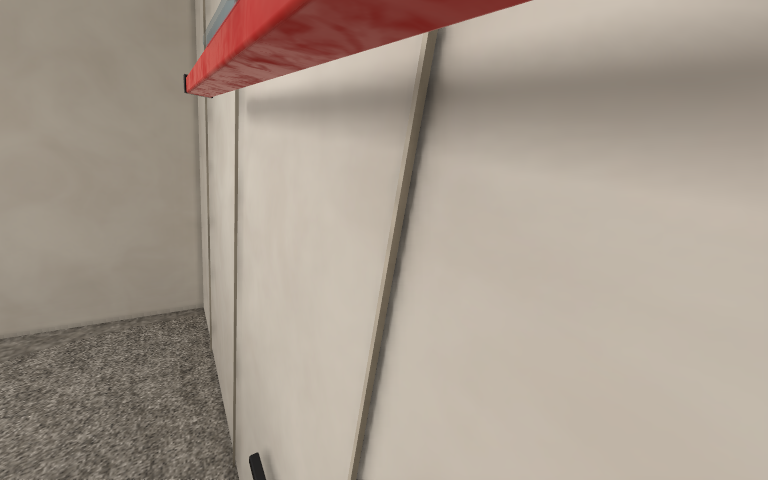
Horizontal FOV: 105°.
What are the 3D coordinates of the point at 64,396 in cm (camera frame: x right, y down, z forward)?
(-157.6, 77.2, 145.1)

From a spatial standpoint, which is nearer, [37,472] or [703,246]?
[703,246]

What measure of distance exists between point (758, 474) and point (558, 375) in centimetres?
7.4

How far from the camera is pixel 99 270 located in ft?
6.143

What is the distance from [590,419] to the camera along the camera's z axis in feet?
0.529

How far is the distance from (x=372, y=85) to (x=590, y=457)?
13.59 inches

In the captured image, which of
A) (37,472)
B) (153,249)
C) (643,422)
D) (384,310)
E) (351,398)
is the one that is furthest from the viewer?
(153,249)

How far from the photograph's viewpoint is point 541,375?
0.182 m

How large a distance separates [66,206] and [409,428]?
7.720 feet

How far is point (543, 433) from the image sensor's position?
18.3 cm

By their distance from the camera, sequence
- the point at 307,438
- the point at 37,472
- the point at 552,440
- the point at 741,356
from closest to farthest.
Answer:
the point at 741,356 → the point at 552,440 → the point at 307,438 → the point at 37,472

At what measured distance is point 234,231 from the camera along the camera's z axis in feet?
3.126

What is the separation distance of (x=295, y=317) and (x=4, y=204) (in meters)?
2.127

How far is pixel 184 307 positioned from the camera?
223.3cm

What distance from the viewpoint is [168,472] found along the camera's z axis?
1214 mm

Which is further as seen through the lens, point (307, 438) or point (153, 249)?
point (153, 249)

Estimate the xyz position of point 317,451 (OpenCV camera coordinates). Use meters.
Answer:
(-0.112, 0.355, 0.493)

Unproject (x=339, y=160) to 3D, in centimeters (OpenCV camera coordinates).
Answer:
(-5.8, -10.3, 38.0)

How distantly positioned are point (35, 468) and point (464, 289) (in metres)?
1.911

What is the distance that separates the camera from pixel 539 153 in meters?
0.176

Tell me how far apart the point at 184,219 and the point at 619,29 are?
2.422m

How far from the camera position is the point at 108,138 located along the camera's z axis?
1.698 meters

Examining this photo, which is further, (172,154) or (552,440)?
(172,154)
